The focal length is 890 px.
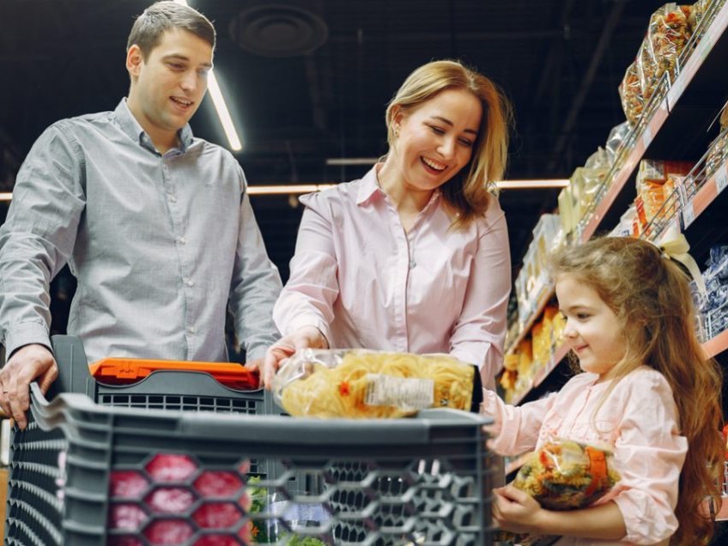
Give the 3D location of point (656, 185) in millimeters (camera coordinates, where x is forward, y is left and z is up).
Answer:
(3041, -1001, 301)

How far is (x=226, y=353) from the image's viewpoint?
1.92 metres

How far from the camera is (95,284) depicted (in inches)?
70.6

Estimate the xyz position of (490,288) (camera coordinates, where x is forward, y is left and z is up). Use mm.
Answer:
(1896, -270, -34)

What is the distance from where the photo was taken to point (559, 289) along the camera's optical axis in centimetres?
191

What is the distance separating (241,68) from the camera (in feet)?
31.9

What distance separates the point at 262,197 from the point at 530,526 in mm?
12429

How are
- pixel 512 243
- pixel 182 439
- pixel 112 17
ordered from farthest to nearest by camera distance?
pixel 512 243, pixel 112 17, pixel 182 439

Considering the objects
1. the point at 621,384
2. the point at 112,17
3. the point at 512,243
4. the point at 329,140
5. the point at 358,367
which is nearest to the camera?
the point at 358,367

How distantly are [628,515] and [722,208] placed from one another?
1.38 metres

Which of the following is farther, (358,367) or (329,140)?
(329,140)

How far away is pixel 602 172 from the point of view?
13.2ft

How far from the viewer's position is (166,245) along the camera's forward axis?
6.07 ft

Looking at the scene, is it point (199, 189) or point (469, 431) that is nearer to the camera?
point (469, 431)

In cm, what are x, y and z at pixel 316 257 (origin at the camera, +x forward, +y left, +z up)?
(188, 10, 3)

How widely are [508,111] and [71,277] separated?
39.9 ft

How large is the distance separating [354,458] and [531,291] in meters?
4.27

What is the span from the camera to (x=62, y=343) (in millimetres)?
1417

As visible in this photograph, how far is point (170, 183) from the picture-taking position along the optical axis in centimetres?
194

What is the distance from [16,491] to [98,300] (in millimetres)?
573

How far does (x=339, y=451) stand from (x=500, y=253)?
1.20 metres

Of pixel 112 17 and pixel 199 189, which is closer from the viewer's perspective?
pixel 199 189

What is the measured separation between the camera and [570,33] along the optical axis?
28.0 ft
